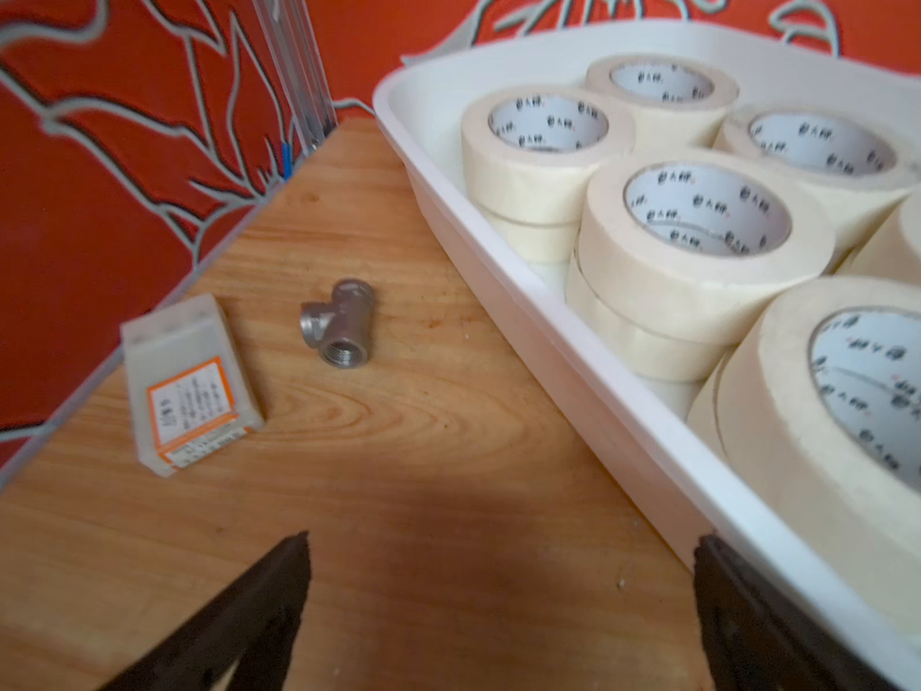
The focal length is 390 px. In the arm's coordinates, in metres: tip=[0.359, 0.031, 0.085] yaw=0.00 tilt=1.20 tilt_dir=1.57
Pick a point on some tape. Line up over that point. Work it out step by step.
Tape: at (684, 293)
Where the gripper would land: (496, 610)
Error right in the picture ≈ 0.083 m
Error up in the picture ≈ 0.101 m
Picture right, in the arm's axes = (cos(yaw), sin(yaw)) = (cos(0.00), sin(0.00)) = (1.000, 0.000)
Picture up, in the arm's axes = (-sin(yaw), cos(yaw)) = (0.000, 1.000)
Move = error right × picture right + error up × picture up = 0.083 × (1.000, 0.000) + 0.101 × (0.000, 1.000) = (0.083, 0.101) m
Goal = tip + move = (0.359, 0.031) + (0.083, 0.101) = (0.442, 0.132) m
Distance to move = √(0.083² + 0.101²) = 0.131 m
Lined up before the move (within 0.02 m)? 0.131 ≥ 0.02, so no
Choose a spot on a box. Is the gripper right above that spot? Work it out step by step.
Box: at (535, 300)
Where the gripper would land: (496, 610)
Error right in the picture ≈ 0.014 m
Error up in the picture ≈ 0.071 m
Picture right, in the arm's axes = (cos(yaw), sin(yaw)) = (cos(0.00), sin(0.00)) = (1.000, 0.000)
Picture up, in the arm's axes = (-sin(yaw), cos(yaw)) = (0.000, 1.000)
Move = error right × picture right + error up × picture up = 0.014 × (1.000, 0.000) + 0.071 × (0.000, 1.000) = (0.014, 0.071) m
Goal = tip + move = (0.359, 0.031) + (0.014, 0.071) = (0.373, 0.102) m
Distance to move = √(0.014² + 0.071²) = 0.072 m
Lined up (within 0.02 m)? 0.072 ≥ 0.02, so no
